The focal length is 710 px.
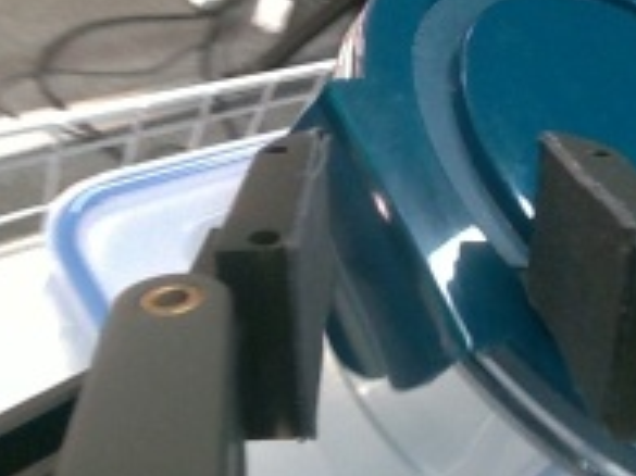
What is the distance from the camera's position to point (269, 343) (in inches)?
3.33

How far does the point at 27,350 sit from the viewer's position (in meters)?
0.221

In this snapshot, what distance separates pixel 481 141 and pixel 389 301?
0.040 meters

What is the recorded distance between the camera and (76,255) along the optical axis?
16.6 cm

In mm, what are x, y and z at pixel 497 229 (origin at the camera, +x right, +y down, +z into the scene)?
(32, -1, 124)

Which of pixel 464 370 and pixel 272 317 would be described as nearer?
pixel 272 317

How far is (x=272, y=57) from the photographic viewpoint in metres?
1.705

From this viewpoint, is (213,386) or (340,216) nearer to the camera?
(213,386)

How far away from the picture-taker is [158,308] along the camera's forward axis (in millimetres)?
78

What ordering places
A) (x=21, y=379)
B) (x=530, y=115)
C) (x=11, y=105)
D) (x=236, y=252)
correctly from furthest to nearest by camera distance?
1. (x=11, y=105)
2. (x=21, y=379)
3. (x=530, y=115)
4. (x=236, y=252)

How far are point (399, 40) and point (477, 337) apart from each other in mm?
78

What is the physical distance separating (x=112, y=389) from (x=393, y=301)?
59mm

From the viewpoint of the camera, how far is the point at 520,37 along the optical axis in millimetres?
175

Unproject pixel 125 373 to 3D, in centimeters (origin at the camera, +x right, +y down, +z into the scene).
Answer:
(-1.7, 1.2, 6.7)

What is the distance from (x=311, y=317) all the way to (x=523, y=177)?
0.200 feet

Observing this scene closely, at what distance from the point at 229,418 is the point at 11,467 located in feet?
0.085

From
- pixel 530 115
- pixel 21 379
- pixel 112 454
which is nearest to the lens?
pixel 112 454

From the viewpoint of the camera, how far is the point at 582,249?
90mm

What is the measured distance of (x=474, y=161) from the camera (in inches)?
5.40

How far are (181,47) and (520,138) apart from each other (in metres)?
1.620

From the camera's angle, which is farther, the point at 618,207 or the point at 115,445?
the point at 618,207

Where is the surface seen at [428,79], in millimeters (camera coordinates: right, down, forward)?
(24, -34, 151)

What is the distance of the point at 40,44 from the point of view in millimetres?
1523
